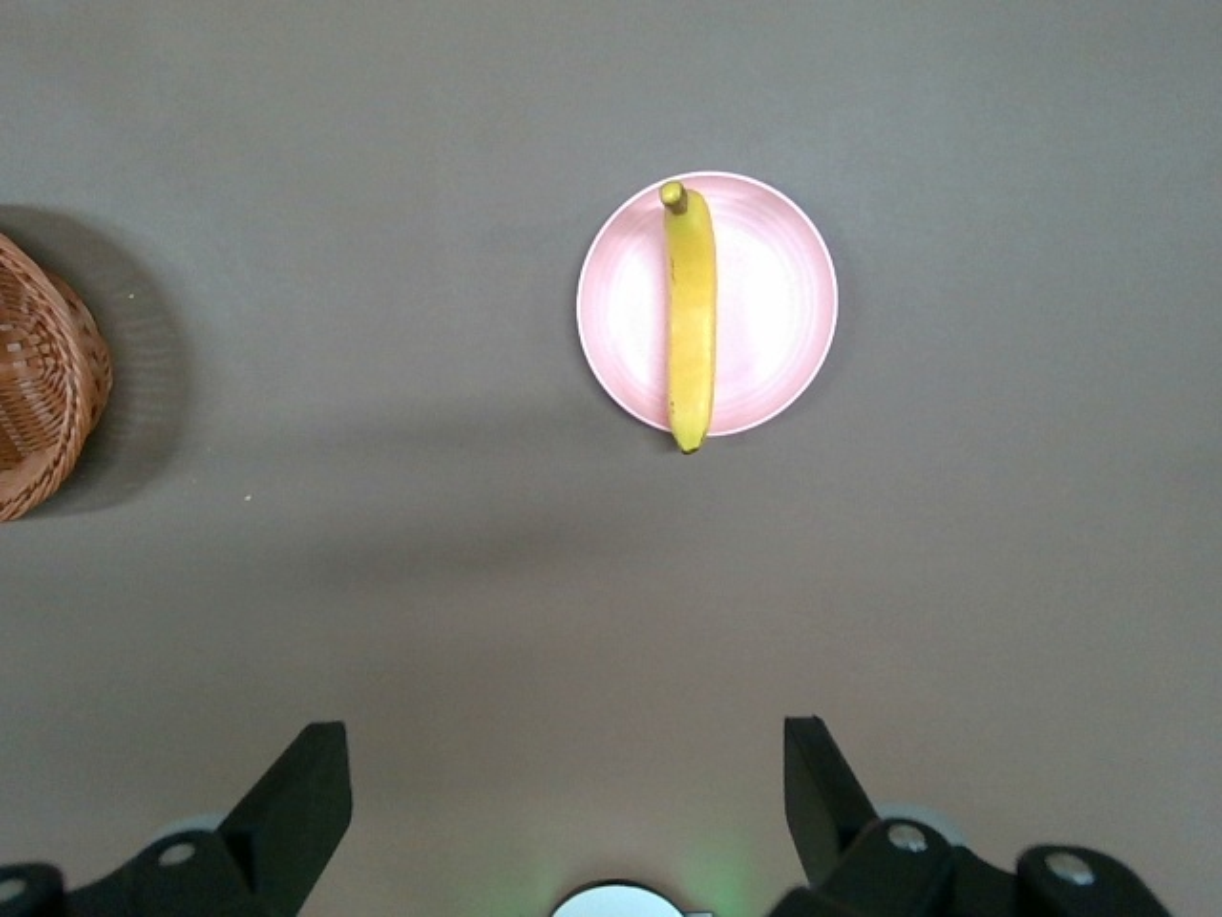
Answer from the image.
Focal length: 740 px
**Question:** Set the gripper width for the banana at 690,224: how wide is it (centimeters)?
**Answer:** 3.2cm

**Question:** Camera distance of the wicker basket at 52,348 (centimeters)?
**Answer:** 56.9cm

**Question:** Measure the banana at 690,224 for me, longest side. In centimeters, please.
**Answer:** 18.5cm

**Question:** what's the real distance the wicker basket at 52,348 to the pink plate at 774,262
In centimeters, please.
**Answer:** 56.2cm

